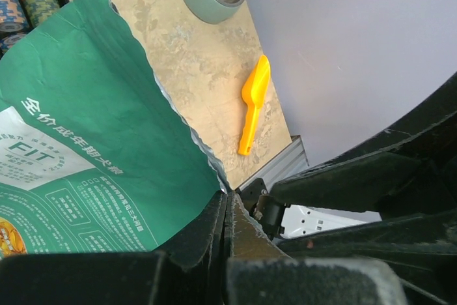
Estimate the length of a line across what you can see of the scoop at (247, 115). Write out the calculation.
Real size: about 23.0 cm
Edges: (238, 152), (263, 54)
Size in pixels = sqrt((263 - 238)^2 + (152 - 54)^2) = 101 px
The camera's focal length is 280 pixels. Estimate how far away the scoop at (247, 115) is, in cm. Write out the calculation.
Distance from the camera = focal length * real size / size in pixels = 280 * 23.0 / 101 = 63.8 cm
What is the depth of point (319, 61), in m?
0.66
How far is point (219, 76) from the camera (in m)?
0.61
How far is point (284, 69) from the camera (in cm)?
72.6
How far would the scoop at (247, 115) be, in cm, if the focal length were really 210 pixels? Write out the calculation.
Distance from the camera = focal length * real size / size in pixels = 210 * 23.0 / 101 = 47.8 cm
